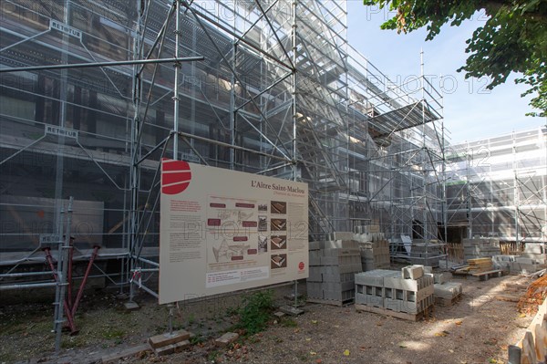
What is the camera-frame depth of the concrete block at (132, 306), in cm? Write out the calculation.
Edge pixels: (123, 306), (139, 306)
Actual size across the view ≈ 36.8 cm
Size in the image = 139 - 123 = 16 px
Focal length ≈ 280 px
Distance = focal length · actual size / size in the image = 280 · 36.8 / 16 = 644.0 cm
